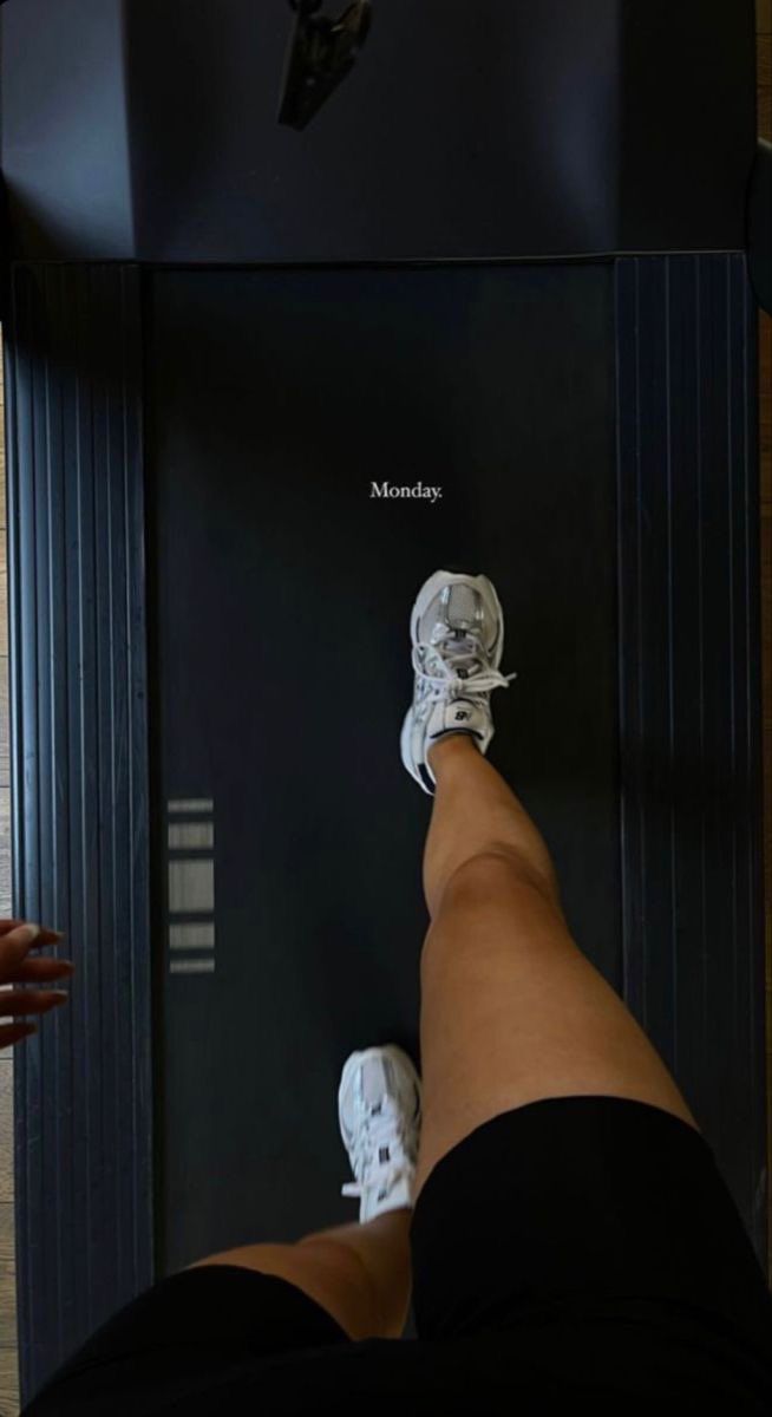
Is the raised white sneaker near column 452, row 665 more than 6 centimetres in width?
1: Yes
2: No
1
